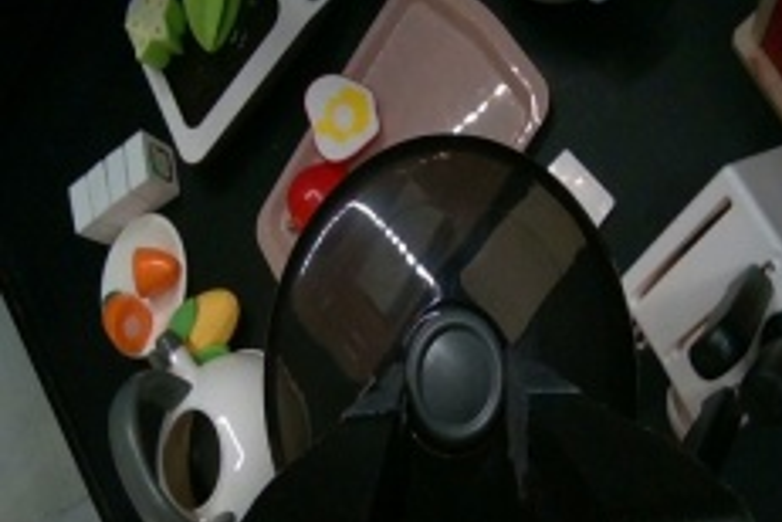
1. From where this photo was taken, how far away is the white holder at (709, 276) in meters?
About 0.235 m from the camera.
2. What's the fried egg at (343, 116)'s width in meters?
About 0.051 m.
3. Please report the distance between the lens and the kettle at (204, 435). Give it in meters.
0.380 m or so.
4. Tell me the distance from the viewpoint to the fried egg at (343, 116). Give it in meters.
About 0.405 m.
5. Tell me how far it is between the white holder at (709, 276) and the pink tray at (424, 62). Give it in meters.
0.259 m or so.
6. From the camera, how far is the table at (695, 96) in meters?
Around 0.342 m.
